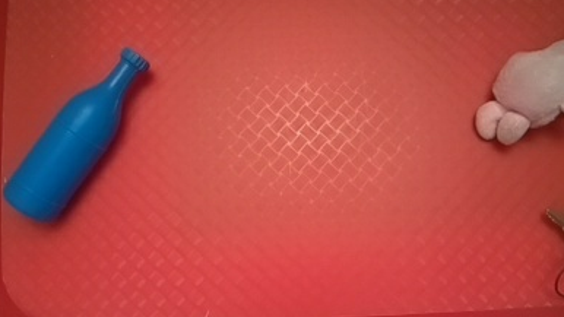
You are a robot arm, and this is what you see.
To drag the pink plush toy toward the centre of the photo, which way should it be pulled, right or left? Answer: left
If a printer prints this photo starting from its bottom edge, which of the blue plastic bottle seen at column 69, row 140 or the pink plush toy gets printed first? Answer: the blue plastic bottle
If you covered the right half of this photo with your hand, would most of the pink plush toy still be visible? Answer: no
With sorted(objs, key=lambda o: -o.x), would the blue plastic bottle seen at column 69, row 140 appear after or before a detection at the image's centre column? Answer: after
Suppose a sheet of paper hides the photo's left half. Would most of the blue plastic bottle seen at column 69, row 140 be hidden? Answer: yes
